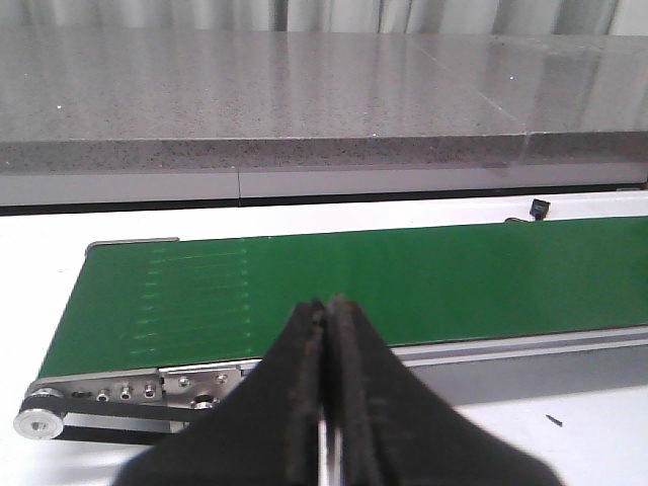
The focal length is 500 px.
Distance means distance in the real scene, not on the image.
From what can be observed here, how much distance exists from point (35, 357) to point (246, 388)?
42.3cm

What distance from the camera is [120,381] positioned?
0.320m

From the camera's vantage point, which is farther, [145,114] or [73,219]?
[145,114]

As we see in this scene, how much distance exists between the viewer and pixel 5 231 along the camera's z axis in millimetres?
573

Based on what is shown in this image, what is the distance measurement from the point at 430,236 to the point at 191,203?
1.051 feet

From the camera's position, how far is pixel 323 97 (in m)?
0.739

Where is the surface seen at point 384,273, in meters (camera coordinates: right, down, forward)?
(0.051, 0.046, 0.426)

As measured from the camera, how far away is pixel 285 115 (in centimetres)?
66.7

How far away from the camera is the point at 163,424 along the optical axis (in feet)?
1.097

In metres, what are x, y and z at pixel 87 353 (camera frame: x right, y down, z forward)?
(-0.159, 0.089, 0.335)

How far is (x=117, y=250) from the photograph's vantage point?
43.6 centimetres

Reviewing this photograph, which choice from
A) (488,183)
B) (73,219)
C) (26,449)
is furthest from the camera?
(488,183)

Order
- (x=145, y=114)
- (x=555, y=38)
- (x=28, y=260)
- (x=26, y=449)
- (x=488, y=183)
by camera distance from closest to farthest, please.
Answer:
(x=26, y=449)
(x=28, y=260)
(x=145, y=114)
(x=488, y=183)
(x=555, y=38)

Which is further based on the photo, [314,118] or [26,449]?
[314,118]

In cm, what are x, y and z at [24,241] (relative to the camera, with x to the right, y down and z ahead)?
(-33.4, 2.3, 55.7)

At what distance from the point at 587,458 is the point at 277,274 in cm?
27.0

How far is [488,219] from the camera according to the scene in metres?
0.647

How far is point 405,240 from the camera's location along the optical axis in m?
0.471

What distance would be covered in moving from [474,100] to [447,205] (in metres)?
0.193

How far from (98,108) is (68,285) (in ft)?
0.859

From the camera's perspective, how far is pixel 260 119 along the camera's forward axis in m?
0.648

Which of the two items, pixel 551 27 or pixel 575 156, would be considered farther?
pixel 551 27

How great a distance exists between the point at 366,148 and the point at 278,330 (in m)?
0.326
